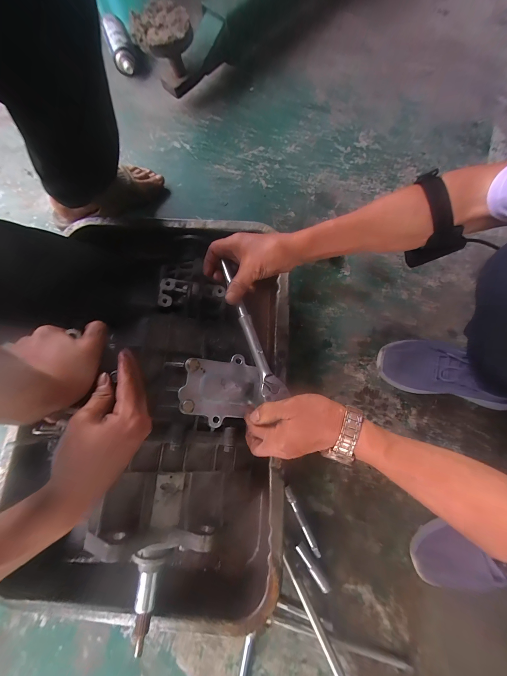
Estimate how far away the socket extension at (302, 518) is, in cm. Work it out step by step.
Edge pixels: (286, 486), (320, 558)
True size ≈ 14.2 cm
Apparent size = √((320 - 286)² + (558 - 486)²) = 80 px
Focal length ≈ 260 px
Depth = focal length × true size / apparent size = 260 × 14.2 / 80 = 46.1 cm
